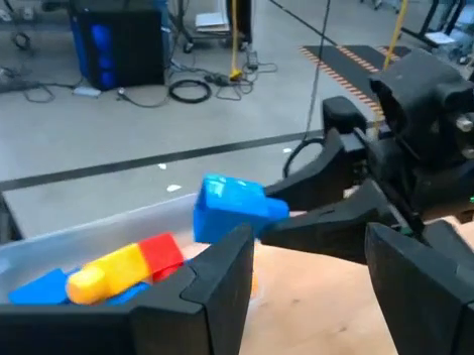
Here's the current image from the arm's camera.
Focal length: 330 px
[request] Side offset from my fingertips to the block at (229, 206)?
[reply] Left 0.039 m.
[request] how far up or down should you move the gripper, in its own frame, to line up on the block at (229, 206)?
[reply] Down 0.023 m.
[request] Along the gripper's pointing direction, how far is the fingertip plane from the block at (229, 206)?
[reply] Approx. 0.081 m.
